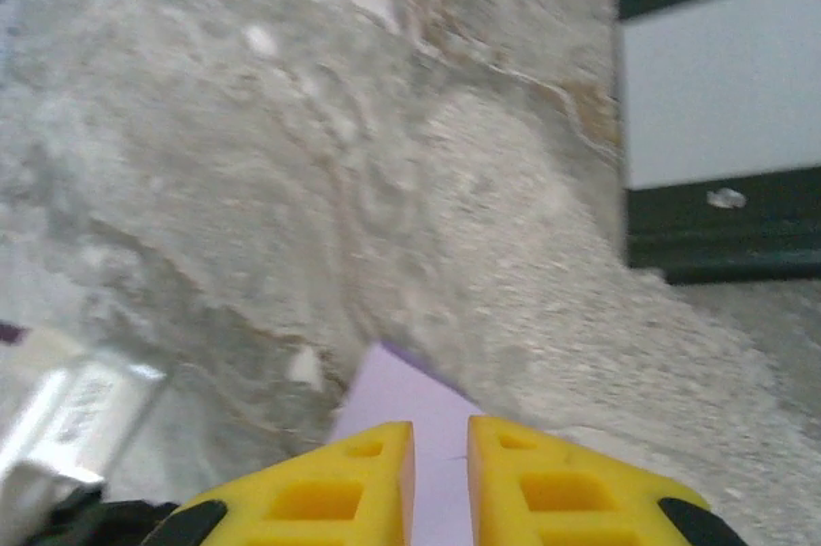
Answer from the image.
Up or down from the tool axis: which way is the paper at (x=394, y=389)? Down.
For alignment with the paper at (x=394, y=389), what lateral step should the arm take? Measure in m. Left: 0.016 metres.
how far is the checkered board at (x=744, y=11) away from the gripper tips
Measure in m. Roughly 0.108 metres.
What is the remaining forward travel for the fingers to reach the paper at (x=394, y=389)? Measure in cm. Roughly 8.7 centimetres.
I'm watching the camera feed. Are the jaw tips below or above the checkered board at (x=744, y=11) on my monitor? Below.
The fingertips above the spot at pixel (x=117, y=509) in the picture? Yes.
